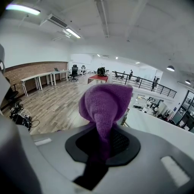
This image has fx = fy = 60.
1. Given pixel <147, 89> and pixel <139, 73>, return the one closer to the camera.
Pixel <147, 89>
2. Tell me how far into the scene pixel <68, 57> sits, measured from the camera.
Around 13.0 ft
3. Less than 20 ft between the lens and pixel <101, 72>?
Yes
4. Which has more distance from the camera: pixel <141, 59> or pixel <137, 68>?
Pixel <137, 68>
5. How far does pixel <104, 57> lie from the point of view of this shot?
Around 23.0 ft
